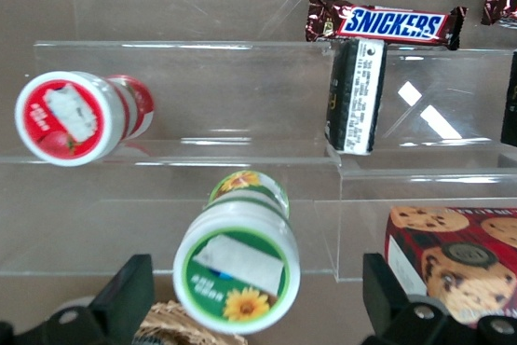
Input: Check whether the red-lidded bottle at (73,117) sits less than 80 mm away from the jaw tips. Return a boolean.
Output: False
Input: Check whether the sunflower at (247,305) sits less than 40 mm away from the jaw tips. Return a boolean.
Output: True
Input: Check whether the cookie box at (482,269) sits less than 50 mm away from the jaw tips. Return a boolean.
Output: False
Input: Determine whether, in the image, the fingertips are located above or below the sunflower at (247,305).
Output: Above
